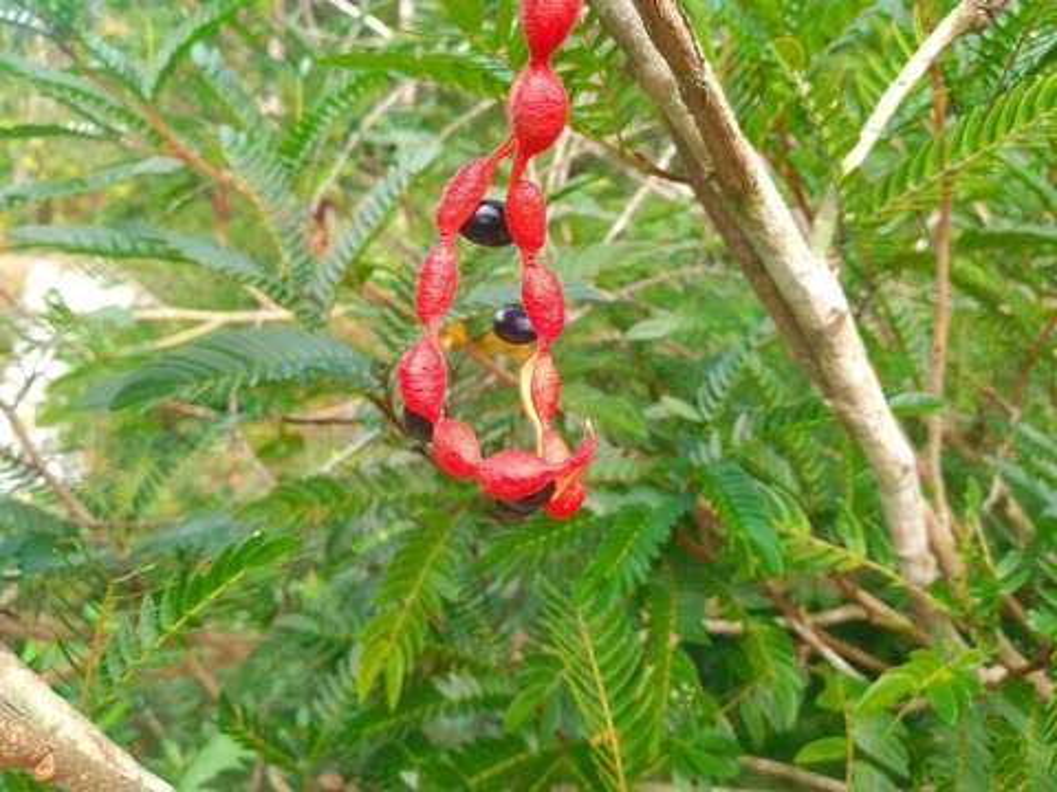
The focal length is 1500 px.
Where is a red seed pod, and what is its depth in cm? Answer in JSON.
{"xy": [538, 111], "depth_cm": 24.0}
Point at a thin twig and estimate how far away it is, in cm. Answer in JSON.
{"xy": [939, 359], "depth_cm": 39.3}
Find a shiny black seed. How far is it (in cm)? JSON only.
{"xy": [527, 502], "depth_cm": 26.4}
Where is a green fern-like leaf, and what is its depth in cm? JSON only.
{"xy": [153, 251], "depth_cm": 37.2}
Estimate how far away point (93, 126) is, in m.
0.46
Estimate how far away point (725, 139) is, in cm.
28.2
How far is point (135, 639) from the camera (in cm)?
30.4
